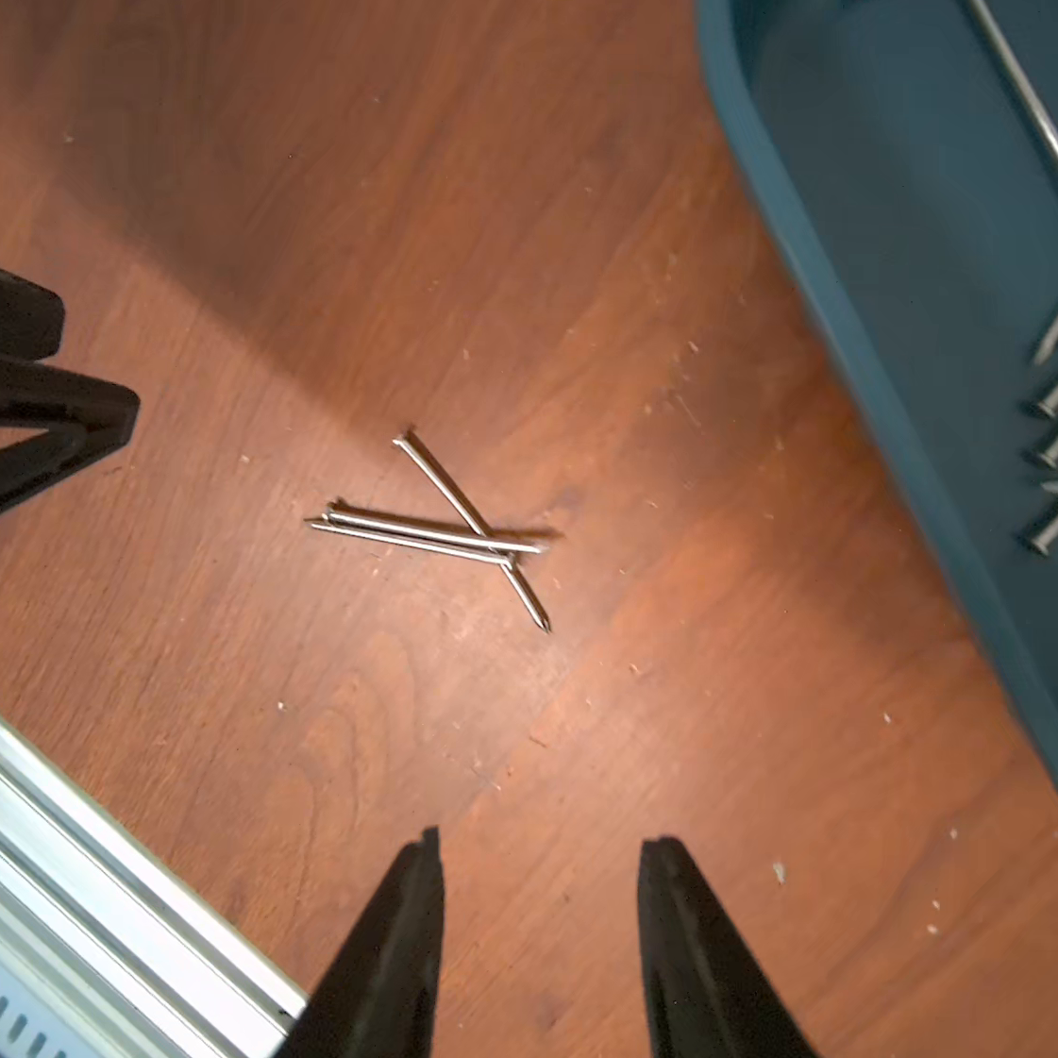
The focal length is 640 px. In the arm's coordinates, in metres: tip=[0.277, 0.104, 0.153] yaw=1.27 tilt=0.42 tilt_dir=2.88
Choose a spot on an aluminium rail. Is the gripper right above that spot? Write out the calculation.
Aluminium rail: pixel (15, 796)
Where the gripper would land: (565, 661)
Error right in the picture ≈ -0.220 m
Error up in the picture ≈ -0.059 m
Picture right, in the arm's axes = (cos(yaw), sin(yaw)) = (cos(1.27), sin(1.27)) = (0.296, 0.955)
Picture up, in the arm's axes = (-sin(yaw), cos(yaw)) = (-0.955, 0.296)
Move = error right × picture right + error up × picture up = -0.220 × (0.296, 0.955) + (-0.059) × (-0.955, 0.296) = (-0.009, -0.228) m
Target = tip + move = (0.277, 0.104) + (-0.009, -0.228) = (0.268, -0.124) m
Length of the move = √((-0.009)² + (-0.228)²) = 0.228 m
Lined up (within 0.02 m)? 0.228 ≥ 0.02, so no
